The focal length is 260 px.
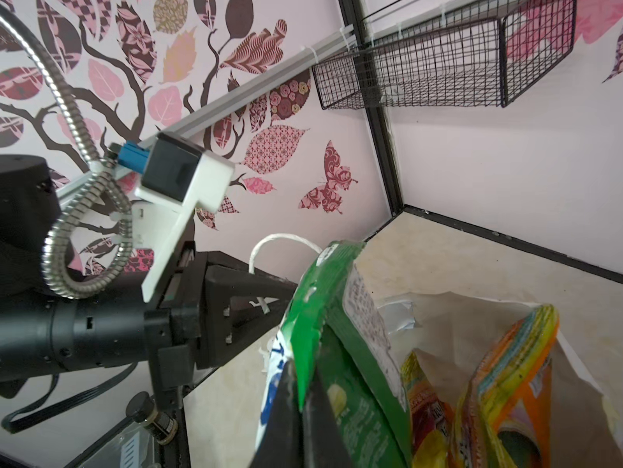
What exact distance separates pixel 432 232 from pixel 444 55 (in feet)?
1.183

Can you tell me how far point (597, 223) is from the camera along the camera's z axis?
17.75 inches

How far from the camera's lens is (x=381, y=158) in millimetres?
729

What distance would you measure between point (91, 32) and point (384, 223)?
770 millimetres

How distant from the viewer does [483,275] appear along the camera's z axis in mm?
527

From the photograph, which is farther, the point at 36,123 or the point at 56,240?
the point at 36,123

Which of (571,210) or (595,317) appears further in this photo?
(571,210)

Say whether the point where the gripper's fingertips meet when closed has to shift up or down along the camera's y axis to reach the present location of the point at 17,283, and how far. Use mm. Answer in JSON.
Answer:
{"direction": "up", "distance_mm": 22}

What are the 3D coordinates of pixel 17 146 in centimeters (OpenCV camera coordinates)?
(-44.5, -12.2, 37.3)

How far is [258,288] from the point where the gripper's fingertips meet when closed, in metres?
0.100

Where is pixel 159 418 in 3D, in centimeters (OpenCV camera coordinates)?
(-28.7, 32.4, 49.3)

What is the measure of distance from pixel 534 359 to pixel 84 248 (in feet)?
2.045

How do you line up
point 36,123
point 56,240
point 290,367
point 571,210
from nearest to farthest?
point 290,367 < point 56,240 < point 36,123 < point 571,210

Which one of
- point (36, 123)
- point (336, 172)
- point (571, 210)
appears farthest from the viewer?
point (336, 172)

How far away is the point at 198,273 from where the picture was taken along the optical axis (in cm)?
17.2

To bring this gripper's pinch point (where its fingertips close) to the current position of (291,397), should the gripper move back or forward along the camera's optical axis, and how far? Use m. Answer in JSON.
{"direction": "back", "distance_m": 0.026}

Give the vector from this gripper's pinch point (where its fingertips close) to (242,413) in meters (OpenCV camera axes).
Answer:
(-0.129, 0.267, 0.404)

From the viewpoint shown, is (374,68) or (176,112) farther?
(374,68)

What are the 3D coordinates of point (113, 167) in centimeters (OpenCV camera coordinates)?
(-11.2, -3.5, 14.2)

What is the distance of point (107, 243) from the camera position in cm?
47.7

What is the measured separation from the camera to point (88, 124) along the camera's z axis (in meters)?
0.408

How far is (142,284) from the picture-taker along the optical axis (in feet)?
0.501

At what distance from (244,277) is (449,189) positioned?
615 mm

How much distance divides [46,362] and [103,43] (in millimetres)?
457

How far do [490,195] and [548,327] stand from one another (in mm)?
484

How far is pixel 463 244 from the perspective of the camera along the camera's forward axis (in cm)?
60.0

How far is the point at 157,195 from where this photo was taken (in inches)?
5.70
